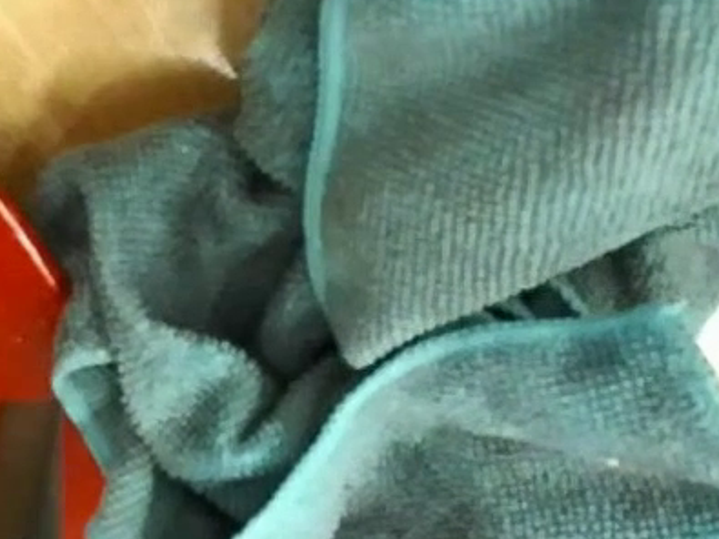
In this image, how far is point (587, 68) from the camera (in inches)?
7.65

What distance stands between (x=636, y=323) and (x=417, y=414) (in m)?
0.04

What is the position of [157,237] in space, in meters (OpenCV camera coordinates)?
(-0.038, -0.006, 0.248)

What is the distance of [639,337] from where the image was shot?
0.759 ft

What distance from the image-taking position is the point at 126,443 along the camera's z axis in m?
0.26

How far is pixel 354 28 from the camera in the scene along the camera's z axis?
0.21m

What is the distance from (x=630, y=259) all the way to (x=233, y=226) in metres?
0.07

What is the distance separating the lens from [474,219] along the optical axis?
21.1cm

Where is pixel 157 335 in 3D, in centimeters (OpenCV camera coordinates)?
(-3.7, 1.2, 24.0)

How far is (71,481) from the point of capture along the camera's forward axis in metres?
0.28

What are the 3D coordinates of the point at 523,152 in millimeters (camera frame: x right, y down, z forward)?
(24, -17, 203)

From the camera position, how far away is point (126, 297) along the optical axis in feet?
0.78

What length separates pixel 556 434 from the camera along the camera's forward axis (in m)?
0.24

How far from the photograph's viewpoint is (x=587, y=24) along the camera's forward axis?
192 mm

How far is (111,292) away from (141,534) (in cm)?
5.4

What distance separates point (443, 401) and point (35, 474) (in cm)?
12.3
